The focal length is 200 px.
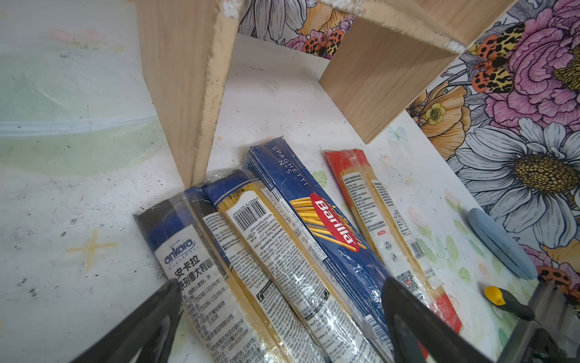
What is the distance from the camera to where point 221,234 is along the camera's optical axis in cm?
19.6

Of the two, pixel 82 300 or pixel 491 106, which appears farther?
pixel 491 106

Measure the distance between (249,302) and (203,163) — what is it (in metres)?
0.122

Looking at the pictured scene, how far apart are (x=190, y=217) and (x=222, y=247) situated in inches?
1.59

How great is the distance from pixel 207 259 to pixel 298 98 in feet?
1.190

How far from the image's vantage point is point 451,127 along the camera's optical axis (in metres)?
0.645

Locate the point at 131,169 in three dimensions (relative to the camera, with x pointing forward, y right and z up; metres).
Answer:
(0.224, -0.166, 0.005)

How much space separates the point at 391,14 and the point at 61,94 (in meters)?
0.351

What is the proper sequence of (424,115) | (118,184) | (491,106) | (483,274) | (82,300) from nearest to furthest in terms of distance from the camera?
(82,300) < (118,184) < (483,274) < (491,106) < (424,115)

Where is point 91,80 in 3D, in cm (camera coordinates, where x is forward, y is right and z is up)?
(25.9, -24.4, 11.2)

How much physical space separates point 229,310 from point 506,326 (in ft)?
1.564

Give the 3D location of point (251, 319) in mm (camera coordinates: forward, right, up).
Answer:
(166, -26, -110)

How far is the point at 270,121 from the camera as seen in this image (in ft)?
1.198

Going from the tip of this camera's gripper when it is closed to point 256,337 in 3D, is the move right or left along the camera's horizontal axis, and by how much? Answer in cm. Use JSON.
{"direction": "left", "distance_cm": 2.0}

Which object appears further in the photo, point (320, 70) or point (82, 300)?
point (320, 70)

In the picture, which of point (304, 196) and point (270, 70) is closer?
point (304, 196)

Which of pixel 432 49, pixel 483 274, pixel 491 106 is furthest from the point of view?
pixel 491 106

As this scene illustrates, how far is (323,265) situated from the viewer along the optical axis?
0.727 feet

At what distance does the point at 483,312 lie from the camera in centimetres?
33.9

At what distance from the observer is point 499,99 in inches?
21.82

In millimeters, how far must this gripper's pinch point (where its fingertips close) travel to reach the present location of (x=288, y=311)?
118

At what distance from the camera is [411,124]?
0.644m

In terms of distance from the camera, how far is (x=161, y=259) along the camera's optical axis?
0.178 meters

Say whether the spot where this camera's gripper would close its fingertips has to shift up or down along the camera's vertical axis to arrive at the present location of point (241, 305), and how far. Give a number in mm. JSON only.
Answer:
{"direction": "down", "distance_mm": 50}

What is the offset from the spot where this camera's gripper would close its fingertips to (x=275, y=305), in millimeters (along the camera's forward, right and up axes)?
(90, -6, -59)

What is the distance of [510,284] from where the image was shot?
0.414 m

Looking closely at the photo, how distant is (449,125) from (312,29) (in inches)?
20.18
